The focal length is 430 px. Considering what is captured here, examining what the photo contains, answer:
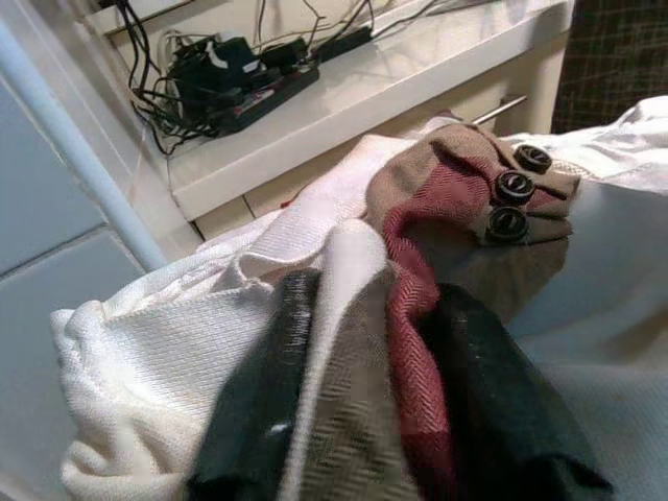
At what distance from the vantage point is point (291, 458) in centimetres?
5.5

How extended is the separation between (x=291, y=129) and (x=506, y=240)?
0.409 metres

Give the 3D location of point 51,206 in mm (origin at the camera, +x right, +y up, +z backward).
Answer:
(-128, 20, -189)

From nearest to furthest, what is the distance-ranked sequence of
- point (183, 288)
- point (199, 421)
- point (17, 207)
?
point (199, 421), point (183, 288), point (17, 207)

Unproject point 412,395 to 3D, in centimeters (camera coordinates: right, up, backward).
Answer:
(1.1, -2.2, -6.3)

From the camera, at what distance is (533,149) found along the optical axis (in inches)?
4.31

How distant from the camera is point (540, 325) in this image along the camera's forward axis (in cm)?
9.7

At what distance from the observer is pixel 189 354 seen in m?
0.099

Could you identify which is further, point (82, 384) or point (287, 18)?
point (287, 18)

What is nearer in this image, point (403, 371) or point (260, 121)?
point (403, 371)

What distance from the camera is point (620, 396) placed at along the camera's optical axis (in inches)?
2.66

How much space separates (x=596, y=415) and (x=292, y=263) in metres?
0.071

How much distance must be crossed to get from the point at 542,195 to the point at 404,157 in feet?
0.114

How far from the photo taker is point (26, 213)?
186mm

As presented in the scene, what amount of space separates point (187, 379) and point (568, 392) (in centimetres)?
7.8

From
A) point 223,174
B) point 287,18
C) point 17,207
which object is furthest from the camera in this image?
point 287,18

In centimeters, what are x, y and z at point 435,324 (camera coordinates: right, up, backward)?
(1.9, -1.4, -8.0)

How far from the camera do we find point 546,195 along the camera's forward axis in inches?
4.07

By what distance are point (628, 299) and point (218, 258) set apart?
4.50 inches

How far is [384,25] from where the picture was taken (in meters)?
0.846

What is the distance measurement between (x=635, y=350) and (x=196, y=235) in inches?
16.30

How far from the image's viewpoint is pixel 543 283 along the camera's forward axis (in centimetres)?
9.8
